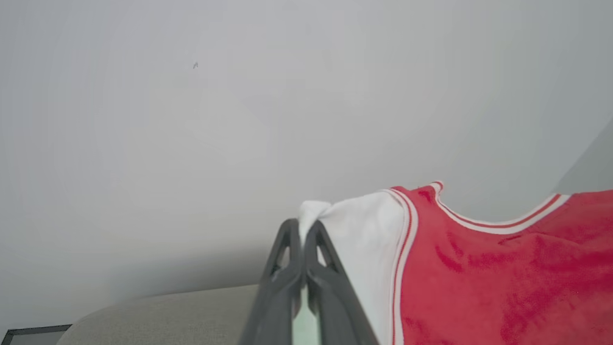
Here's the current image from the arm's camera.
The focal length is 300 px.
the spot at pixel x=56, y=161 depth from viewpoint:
441 mm.
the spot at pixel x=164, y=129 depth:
421 mm.
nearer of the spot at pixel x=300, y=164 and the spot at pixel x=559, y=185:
The spot at pixel x=300, y=164.
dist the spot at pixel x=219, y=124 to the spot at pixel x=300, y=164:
140 mm.
